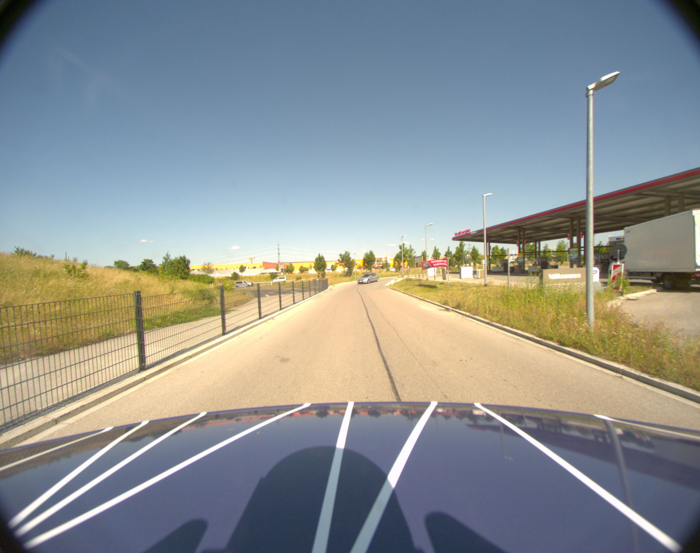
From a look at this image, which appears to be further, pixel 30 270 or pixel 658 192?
pixel 658 192

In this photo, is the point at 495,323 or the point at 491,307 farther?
the point at 491,307

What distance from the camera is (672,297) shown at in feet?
32.1

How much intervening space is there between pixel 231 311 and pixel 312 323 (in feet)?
31.9

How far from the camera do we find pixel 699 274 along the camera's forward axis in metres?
9.03

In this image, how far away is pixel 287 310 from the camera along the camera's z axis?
12478 millimetres

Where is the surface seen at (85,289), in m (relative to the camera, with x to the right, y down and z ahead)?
(-14.56, 0.59, 13.46)

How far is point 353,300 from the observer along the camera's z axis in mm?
16856

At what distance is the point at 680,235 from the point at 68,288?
28.3 m

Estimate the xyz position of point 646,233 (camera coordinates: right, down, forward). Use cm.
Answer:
(1395, -215, 1162)

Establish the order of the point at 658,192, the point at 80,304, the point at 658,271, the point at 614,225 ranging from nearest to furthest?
the point at 658,271 < the point at 80,304 < the point at 658,192 < the point at 614,225

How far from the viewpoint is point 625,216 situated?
77.4ft

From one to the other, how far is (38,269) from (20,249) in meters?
16.7

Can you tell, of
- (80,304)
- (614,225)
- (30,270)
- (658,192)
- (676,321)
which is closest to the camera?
(676,321)

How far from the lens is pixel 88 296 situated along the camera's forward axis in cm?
1293

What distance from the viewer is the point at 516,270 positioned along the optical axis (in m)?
31.1

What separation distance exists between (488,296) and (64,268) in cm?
2428

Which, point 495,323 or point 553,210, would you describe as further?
point 553,210

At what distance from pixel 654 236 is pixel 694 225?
7.26ft

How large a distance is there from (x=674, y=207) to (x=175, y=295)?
1561 inches

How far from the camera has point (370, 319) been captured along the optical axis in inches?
368

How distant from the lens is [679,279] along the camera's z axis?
1017 centimetres

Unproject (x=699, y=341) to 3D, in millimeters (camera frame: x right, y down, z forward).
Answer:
(7393, 1328, 5224)
